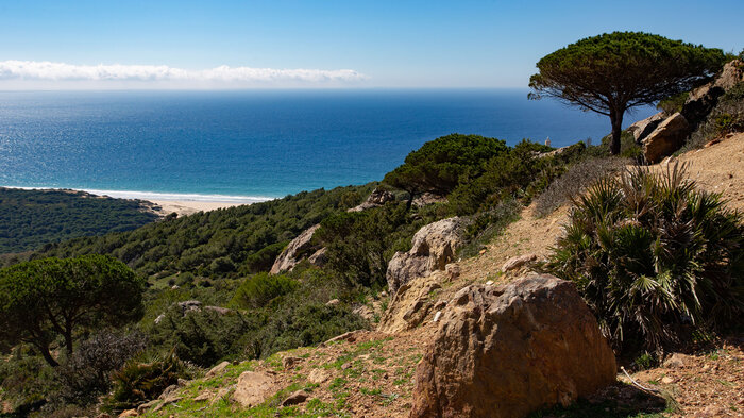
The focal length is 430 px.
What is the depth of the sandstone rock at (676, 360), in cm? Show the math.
Endpoints: (665, 360), (686, 361)
Actual span ~ 23.3 cm
Apparent span = sqrt((686 - 665)**2 + (361 - 360)**2) = 21 px
Distance from the camera = focal length * actual span / apparent span = 430 * 23.3 / 21 = 477.1 cm
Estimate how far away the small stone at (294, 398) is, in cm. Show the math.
Endpoints: (280, 404), (308, 393)
Actual span ~ 40.8 cm
Apparent span = sqrt((308 - 280)**2 + (404 - 393)**2) = 30 px
Distance from the camera = focal length * actual span / apparent span = 430 * 40.8 / 30 = 584.8 cm
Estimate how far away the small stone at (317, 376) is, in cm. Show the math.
Endpoints: (307, 376), (329, 376)
Actual span ~ 34.7 cm
Apparent span = 329 - 307 = 22 px
Distance from the camera = focal length * actual span / apparent span = 430 * 34.7 / 22 = 678.2 cm
